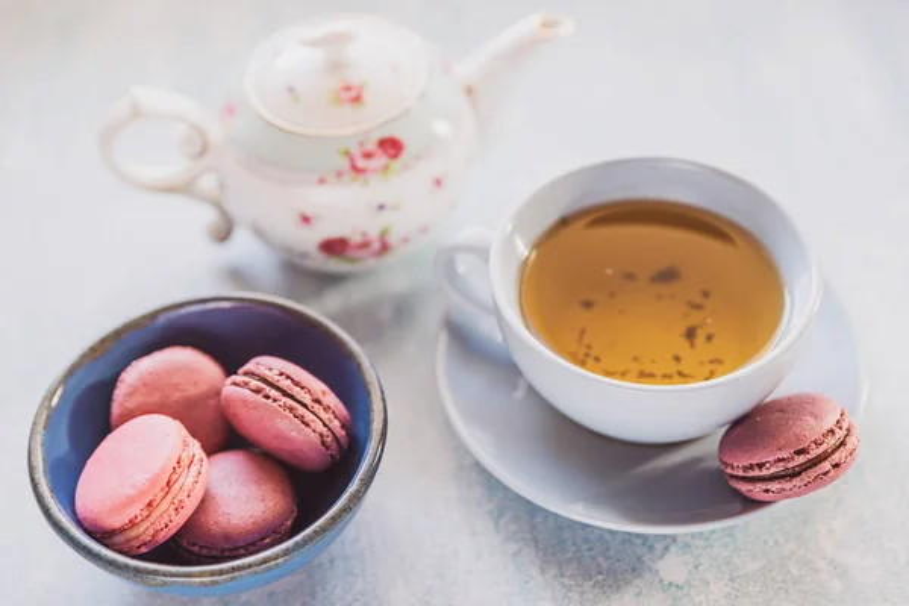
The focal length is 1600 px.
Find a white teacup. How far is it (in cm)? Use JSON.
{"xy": [618, 394], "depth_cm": 51.6}
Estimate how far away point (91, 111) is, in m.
0.724
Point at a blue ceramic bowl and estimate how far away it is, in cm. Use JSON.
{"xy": [232, 349], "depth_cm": 56.9}
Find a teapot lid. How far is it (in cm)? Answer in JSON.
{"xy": [337, 74], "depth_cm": 59.0}
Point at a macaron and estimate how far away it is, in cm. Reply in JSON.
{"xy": [141, 484], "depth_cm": 49.6}
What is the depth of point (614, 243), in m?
0.599
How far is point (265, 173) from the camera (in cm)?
59.2
